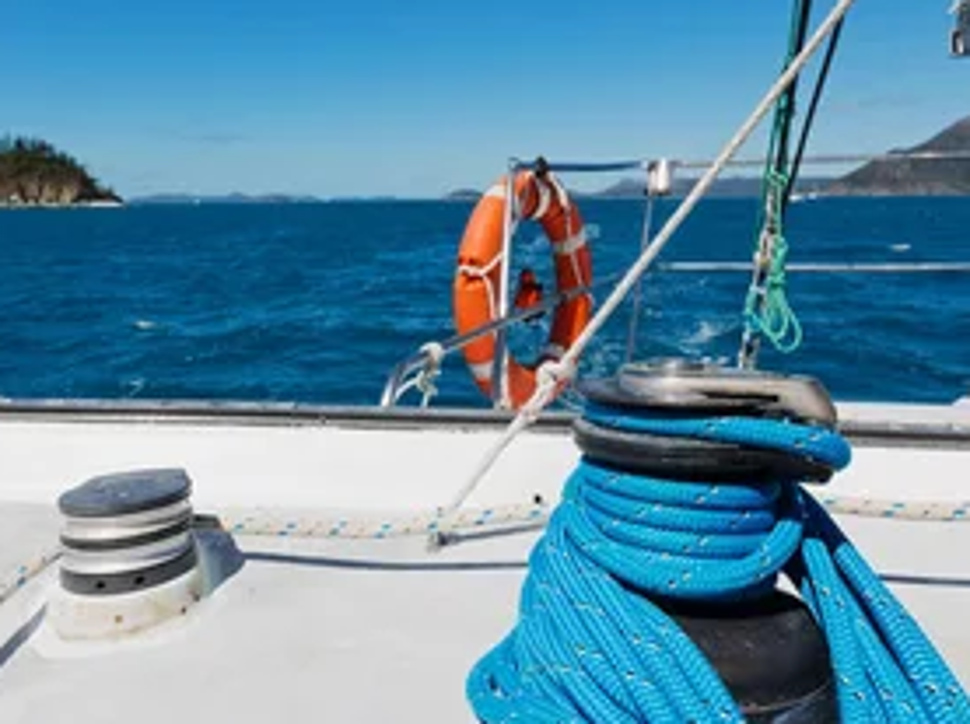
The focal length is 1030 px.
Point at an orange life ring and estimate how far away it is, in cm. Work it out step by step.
Pixel: (492, 281)
Edges: (499, 403), (537, 169)
Apparent span = sqrt((537 - 499)**2 + (403 - 169)**2) = 237 px
Physical span ~ 75.8 cm
Distance = focal length * physical span / apparent span = 1030 * 75.8 / 237 = 329.4 cm
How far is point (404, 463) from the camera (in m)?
1.679
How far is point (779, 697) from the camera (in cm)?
102.6
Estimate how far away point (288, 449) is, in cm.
171.5
